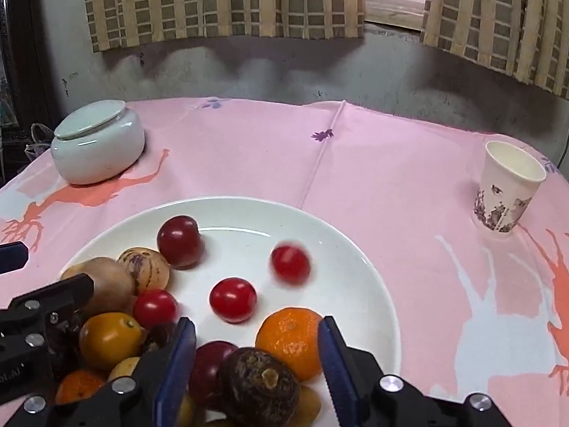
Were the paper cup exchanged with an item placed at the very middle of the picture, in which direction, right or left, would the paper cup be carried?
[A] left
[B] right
A

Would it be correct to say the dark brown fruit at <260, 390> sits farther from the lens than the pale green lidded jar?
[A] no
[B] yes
A

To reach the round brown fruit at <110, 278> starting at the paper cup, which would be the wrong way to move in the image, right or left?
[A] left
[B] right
B

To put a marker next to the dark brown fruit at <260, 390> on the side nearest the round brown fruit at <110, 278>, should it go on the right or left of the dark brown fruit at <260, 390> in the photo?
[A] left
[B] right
A

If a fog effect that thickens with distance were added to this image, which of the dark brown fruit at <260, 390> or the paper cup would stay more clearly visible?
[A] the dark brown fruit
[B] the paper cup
A

